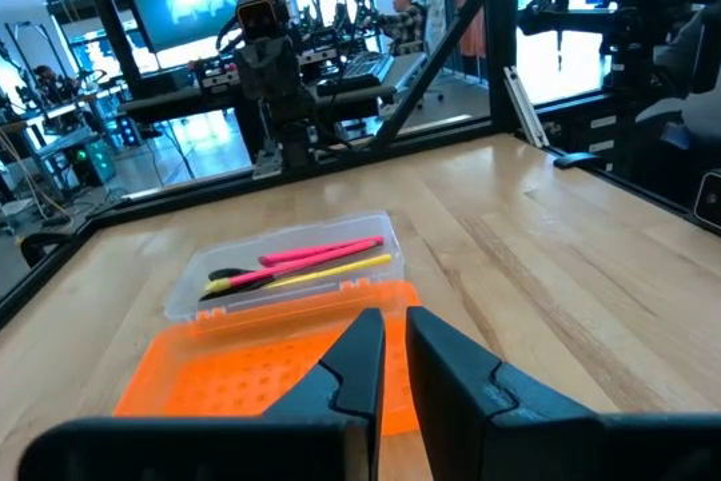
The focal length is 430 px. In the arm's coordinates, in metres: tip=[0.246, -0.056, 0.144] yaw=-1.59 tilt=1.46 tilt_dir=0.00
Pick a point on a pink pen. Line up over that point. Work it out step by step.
Pink pen: at (329, 254)
Spot straight below the gripper: below the picture
Offset right in the picture ≈ -0.062 m
Offset up in the picture ≈ 0.330 m
Picture right, in the arm's axes = (cos(yaw), sin(yaw)) = (cos(-1.59), sin(-1.59)) = (-0.019, -1.000)
Picture up, in the arm's axes = (-sin(yaw), cos(yaw)) = (1.000, -0.019)
Move = offset right × picture right + offset up × picture up = -0.062 × (-0.019, -1.000) + 0.330 × (1.000, -0.019) = (0.331, 0.056) m
Target = tip + move = (0.246, -0.056) + (0.331, 0.056) = (0.577, 0.000) m
Distance to move = √(0.331² + 0.056²) = 0.336 m
Already lined up (within 0.02 m)? 0.336 ≥ 0.02, so no
